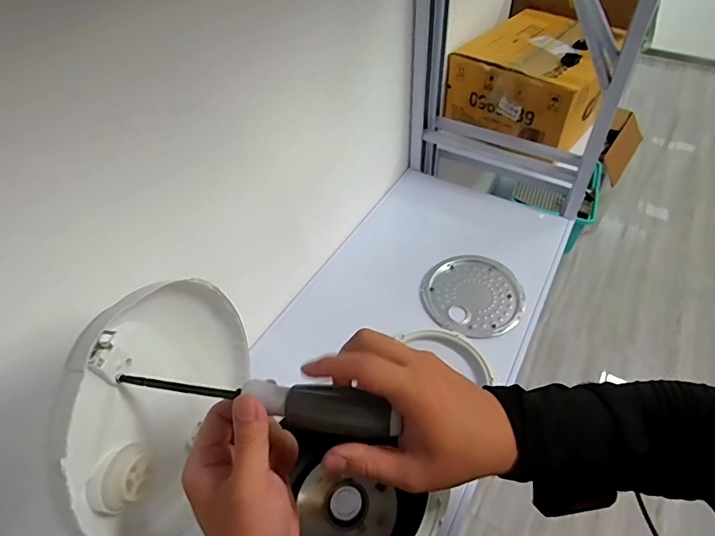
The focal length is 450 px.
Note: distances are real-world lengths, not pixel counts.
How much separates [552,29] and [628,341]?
1.317 meters

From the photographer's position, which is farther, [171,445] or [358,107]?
[358,107]

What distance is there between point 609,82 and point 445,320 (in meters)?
0.516

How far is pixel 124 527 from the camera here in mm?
376

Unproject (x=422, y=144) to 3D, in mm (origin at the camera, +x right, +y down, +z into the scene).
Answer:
(163, -305, 1069)

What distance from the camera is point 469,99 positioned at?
1.121 metres

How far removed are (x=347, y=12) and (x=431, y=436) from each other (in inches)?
27.26

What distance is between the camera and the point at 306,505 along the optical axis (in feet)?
1.746

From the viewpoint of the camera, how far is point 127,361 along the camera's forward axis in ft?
1.194

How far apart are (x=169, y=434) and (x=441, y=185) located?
0.860 metres

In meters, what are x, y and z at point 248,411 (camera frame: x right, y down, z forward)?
(-0.071, 0.094, 0.315)

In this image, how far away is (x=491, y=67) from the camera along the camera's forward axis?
1.028 m

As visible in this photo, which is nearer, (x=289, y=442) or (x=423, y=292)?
(x=289, y=442)

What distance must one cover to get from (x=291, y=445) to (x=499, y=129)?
0.922m

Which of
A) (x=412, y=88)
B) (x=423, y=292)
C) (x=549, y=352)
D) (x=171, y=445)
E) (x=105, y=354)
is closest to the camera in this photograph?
(x=105, y=354)

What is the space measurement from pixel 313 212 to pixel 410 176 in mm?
361

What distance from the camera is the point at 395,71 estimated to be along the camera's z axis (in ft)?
2.928

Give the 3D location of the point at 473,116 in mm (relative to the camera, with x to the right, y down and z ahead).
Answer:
(301, -391, 1109)

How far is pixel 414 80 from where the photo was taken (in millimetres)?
946

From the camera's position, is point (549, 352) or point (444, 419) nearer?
point (444, 419)

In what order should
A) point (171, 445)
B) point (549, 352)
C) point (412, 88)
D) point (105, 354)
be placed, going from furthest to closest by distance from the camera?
point (549, 352), point (412, 88), point (171, 445), point (105, 354)

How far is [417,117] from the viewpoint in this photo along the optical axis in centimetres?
101.3

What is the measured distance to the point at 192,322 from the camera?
45.0 cm
